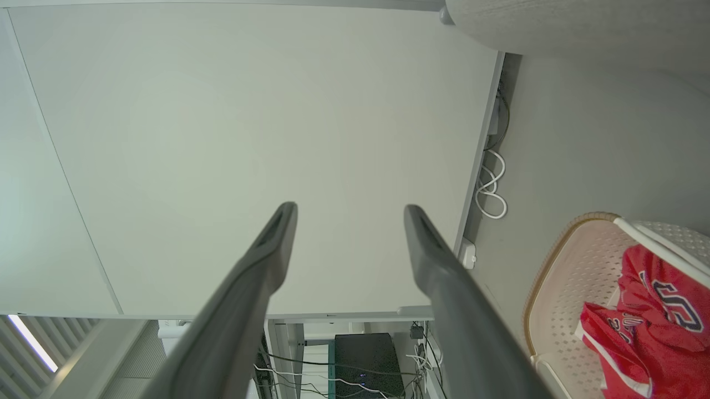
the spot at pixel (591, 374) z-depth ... 0.40 m
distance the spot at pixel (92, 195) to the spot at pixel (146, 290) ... 0.36 m
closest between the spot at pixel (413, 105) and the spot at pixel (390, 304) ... The spot at pixel (413, 105)
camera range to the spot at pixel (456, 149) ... 0.76 m
